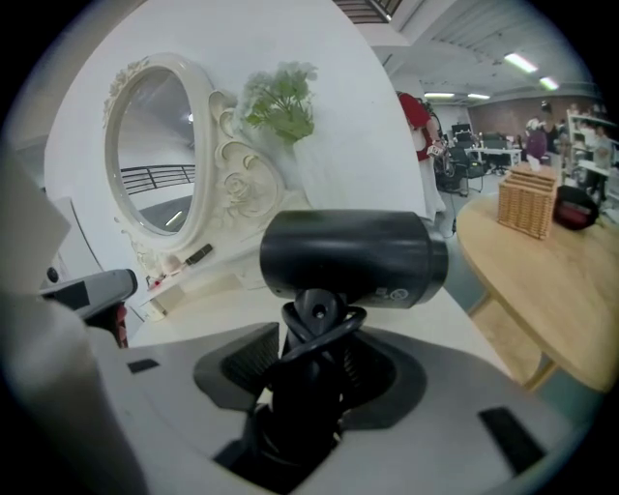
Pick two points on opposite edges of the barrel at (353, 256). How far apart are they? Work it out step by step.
True span ~ 6.4 cm
Opposite edges: (352, 303), (356, 210)
Apparent span = sqrt((356 - 352)**2 + (303 - 210)**2) = 93 px
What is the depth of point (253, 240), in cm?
22.4
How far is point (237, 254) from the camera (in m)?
0.218
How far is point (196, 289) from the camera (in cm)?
40.8
